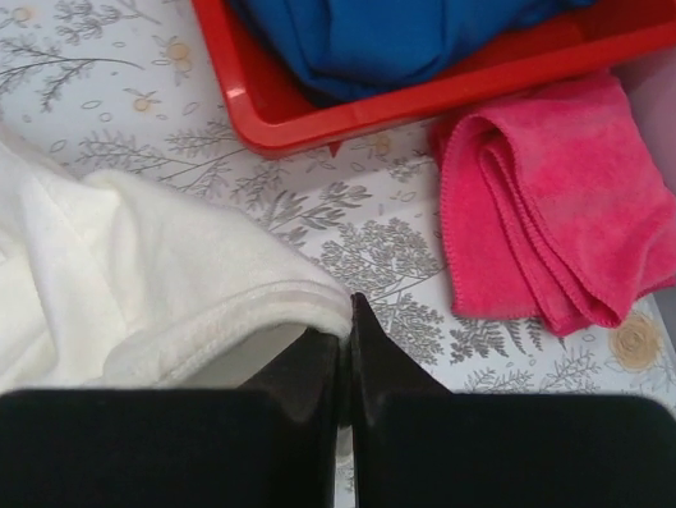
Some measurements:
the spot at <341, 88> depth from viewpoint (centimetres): 28.3
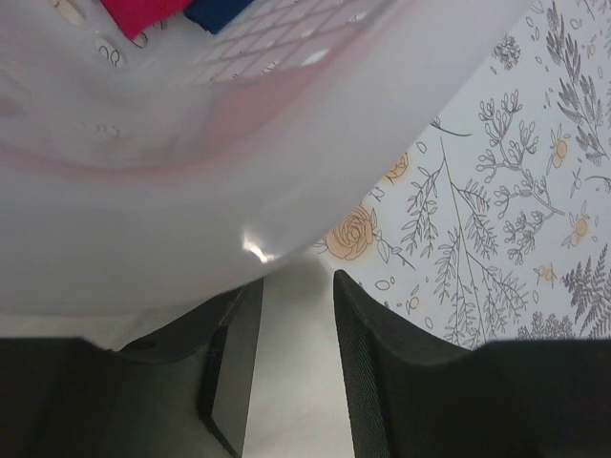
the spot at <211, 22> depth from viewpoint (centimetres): 12.7
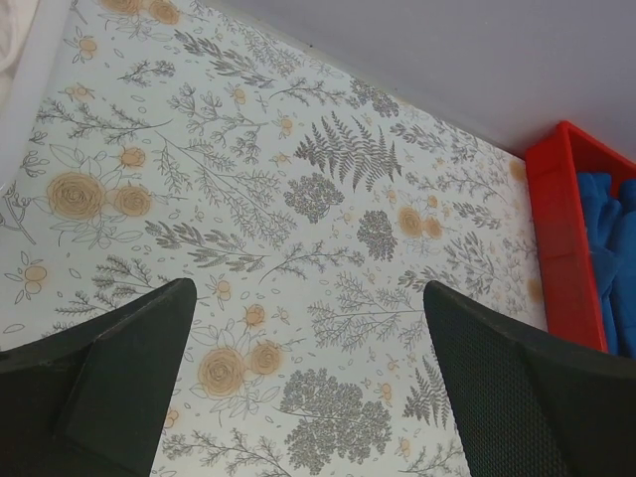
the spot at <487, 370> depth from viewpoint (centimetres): 9.5
